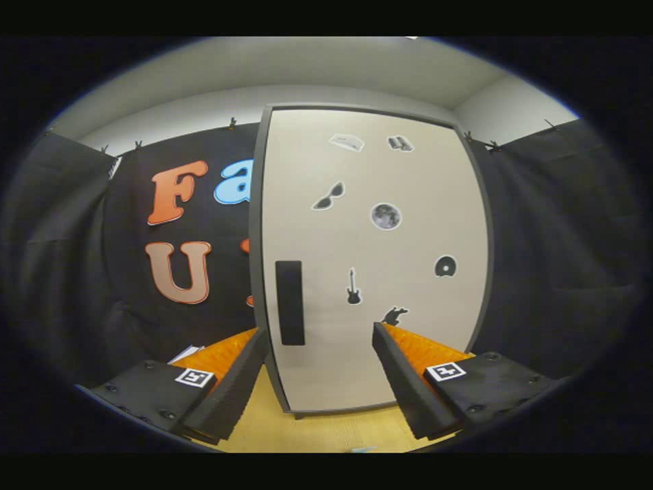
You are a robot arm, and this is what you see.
(1) closer one? pixel <169, 134> / pixel <475, 374>
Solution: pixel <475, 374>
(2) what depth is pixel <392, 301> at
Solution: 30.5 cm
(3) Looking from the camera, how much further away is pixel <422, 239> than pixel <434, 403>?
Solution: 26.3 cm
